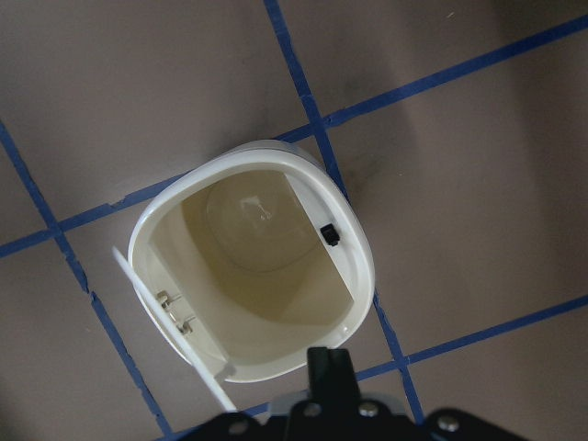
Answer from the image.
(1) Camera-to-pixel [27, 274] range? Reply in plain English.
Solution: 37.9 cm from the camera.
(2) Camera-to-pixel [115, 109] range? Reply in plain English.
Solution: 34.2 cm from the camera.
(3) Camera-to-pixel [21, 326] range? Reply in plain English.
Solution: 39.4 cm from the camera.
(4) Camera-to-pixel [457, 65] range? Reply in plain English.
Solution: 33.7 cm from the camera.
